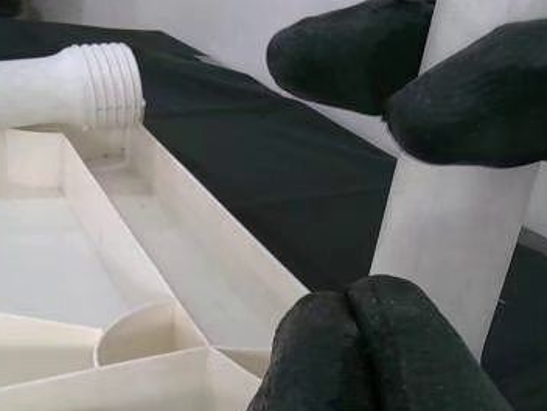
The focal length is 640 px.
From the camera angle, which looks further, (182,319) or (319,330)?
(182,319)

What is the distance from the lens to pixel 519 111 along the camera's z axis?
11.5cm

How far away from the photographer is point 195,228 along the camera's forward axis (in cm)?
35.2

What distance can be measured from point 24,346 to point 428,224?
0.145 meters

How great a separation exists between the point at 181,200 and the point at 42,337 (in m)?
0.153

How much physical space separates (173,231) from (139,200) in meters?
0.043

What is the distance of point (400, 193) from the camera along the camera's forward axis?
6.98 inches

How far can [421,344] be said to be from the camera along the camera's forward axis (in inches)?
2.74

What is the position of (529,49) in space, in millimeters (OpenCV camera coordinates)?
(48, -29, 117)

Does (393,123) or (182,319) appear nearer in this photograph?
(393,123)

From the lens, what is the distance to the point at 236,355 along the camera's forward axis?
21.5 centimetres

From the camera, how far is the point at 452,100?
11.3 centimetres

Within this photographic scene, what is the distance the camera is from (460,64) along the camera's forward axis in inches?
4.59

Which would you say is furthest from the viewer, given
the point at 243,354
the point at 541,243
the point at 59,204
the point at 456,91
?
the point at 541,243

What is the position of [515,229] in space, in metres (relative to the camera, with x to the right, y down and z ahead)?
(0.068, 0.007, 0.171)

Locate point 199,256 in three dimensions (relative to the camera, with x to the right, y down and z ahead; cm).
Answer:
(-4.0, 2.8, 34.2)

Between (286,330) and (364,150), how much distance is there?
0.534m

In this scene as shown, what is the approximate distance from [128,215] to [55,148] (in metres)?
0.055

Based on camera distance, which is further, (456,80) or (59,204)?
(59,204)

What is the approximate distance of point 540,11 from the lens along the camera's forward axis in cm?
14.4

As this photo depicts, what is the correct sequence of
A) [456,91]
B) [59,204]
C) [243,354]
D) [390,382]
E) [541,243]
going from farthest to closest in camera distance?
[541,243], [59,204], [243,354], [456,91], [390,382]

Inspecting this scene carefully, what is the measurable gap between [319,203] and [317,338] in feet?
1.277

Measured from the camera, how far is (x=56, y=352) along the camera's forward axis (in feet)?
0.737
